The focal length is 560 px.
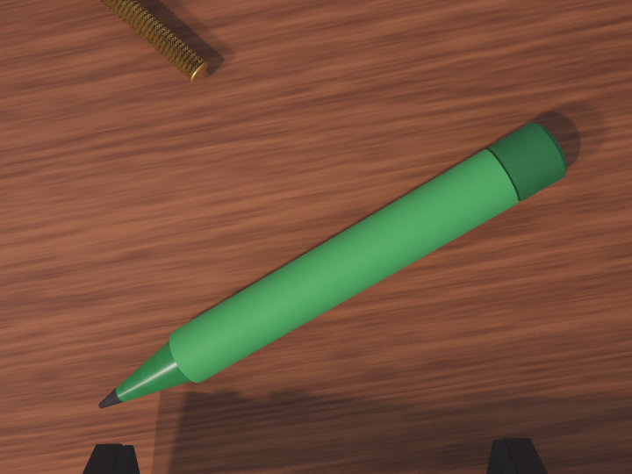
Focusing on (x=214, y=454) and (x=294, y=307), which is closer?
(x=294, y=307)

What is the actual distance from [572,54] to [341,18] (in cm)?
4.6

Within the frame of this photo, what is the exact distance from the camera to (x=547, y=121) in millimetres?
114

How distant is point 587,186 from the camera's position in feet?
0.381

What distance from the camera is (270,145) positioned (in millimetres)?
116

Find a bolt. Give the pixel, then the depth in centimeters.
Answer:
(158, 37), 10.7 centimeters

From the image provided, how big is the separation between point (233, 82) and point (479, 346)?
3.06 inches

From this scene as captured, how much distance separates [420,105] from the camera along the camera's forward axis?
0.373ft

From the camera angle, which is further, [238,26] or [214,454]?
[214,454]

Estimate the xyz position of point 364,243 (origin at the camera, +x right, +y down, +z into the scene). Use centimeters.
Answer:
(0.9, 0.1, 10.8)

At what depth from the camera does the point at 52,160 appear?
118 millimetres

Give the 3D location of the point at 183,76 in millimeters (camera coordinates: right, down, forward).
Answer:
(-27, -33, 114)

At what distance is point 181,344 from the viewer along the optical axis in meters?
0.114

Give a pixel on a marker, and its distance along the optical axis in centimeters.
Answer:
[352, 261], 10.8 centimeters

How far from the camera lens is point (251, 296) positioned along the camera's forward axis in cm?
11.3

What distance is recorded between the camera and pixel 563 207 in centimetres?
11.7

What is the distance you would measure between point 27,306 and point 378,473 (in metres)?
0.089

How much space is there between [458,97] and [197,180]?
5.7cm
